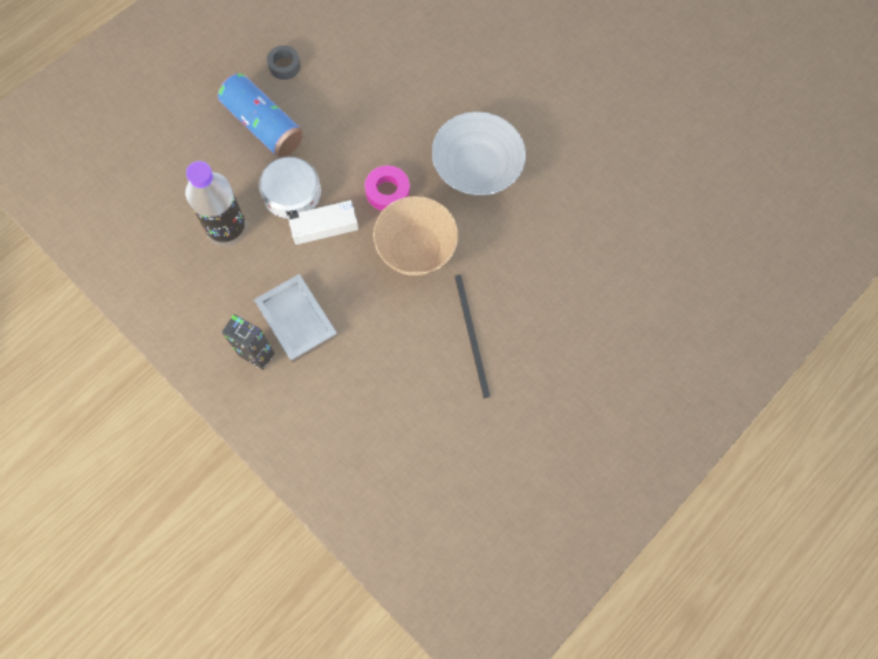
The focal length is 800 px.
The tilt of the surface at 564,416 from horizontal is 0°.
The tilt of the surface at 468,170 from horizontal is 1°.
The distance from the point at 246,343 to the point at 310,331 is 12.9 cm.
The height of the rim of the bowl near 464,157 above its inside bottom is 3.1 cm.
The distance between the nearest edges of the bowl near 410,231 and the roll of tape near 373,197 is 1.9 cm.
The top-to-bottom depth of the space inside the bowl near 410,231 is 4.4 cm.
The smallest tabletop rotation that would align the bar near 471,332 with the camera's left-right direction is 78°.
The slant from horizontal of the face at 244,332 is 0°.
